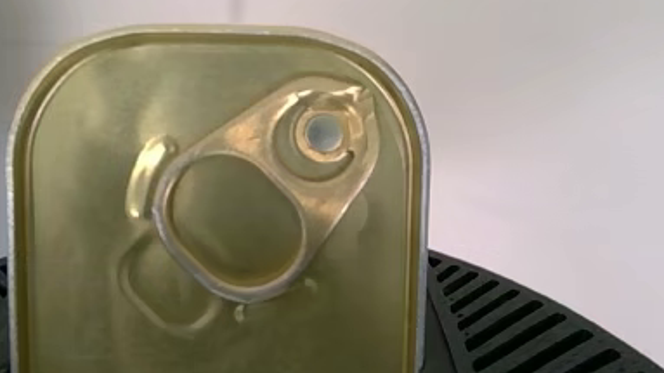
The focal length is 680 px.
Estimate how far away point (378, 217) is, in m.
0.093
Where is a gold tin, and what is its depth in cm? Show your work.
Location: (217, 186)
Edges: (14, 330), (420, 330)
Size in the image = 420 - 14 = 406 px
Real size ≈ 5.5 cm
Depth = focal length * real size / size in the image = 680 * 5.5 / 406 = 9.2 cm
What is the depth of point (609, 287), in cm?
30.1
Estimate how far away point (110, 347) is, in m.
0.091
